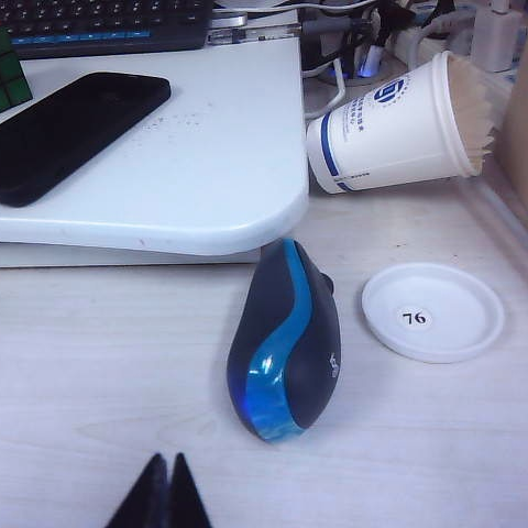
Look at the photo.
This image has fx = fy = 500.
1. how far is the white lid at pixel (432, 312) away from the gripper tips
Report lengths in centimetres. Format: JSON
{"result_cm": 21.2}
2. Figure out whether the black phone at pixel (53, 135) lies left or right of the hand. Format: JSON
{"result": "left"}
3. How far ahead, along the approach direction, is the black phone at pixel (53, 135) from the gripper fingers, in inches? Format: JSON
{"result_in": 10.1}
